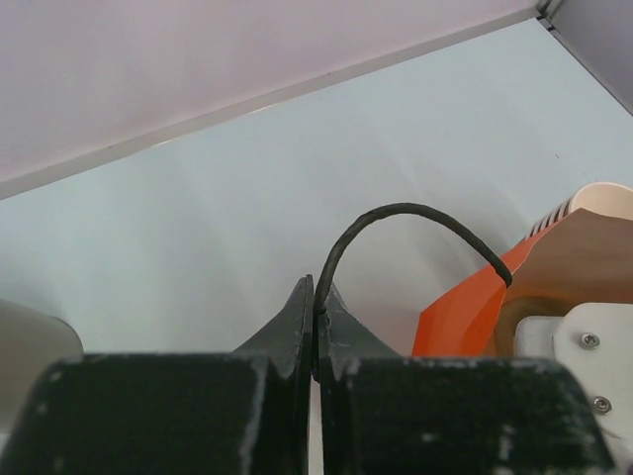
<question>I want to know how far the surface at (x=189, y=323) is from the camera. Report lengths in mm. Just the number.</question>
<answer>396</answer>
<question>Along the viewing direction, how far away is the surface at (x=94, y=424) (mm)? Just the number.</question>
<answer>30</answer>
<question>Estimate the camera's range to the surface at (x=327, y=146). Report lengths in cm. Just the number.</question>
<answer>50</answer>
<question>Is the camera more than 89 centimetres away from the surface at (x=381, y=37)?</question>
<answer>no</answer>
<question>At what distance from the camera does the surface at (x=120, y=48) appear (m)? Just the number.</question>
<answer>0.38</answer>
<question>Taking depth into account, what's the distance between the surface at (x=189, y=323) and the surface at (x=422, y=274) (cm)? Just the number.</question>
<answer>26</answer>
